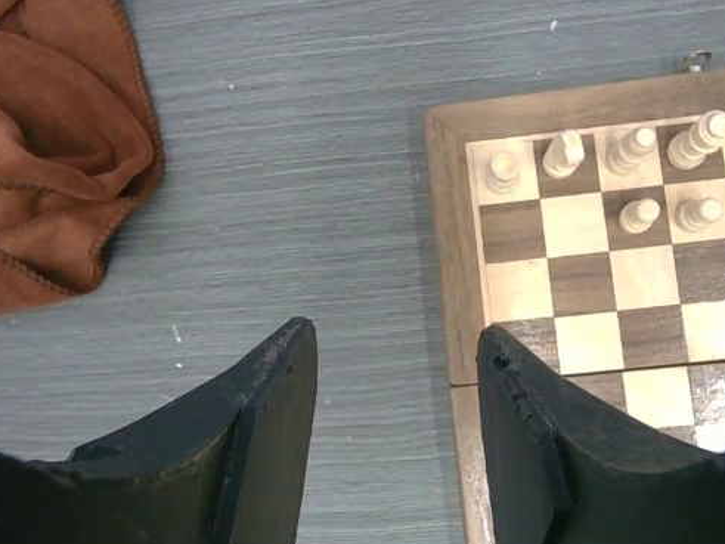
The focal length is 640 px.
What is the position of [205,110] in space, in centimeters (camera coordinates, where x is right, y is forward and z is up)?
(-9.0, 37.5, 9.4)

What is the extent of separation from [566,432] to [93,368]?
35.0 cm

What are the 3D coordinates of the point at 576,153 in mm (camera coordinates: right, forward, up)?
(96, 279, 53)

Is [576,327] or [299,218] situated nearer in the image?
[576,327]

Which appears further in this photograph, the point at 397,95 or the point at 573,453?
the point at 397,95

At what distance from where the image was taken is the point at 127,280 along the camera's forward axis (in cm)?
37.7

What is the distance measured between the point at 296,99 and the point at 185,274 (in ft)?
0.387

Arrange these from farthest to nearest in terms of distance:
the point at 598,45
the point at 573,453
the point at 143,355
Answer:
the point at 143,355
the point at 598,45
the point at 573,453

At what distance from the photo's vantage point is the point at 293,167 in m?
0.364

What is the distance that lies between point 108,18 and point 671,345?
1.173ft

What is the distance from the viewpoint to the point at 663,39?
0.334 m

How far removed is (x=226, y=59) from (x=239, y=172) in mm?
67

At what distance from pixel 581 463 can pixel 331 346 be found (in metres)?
0.292

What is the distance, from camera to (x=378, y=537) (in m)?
0.344

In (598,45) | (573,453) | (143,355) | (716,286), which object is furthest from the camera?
(143,355)

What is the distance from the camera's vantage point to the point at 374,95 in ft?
1.178

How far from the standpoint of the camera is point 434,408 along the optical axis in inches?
13.50

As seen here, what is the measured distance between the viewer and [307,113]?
0.365 meters

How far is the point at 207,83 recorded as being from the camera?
0.376 m

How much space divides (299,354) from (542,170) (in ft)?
0.752

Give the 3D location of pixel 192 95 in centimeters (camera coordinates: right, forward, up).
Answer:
(-9.8, 37.7, 10.3)

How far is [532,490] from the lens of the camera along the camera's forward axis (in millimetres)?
79

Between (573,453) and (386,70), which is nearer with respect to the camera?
(573,453)
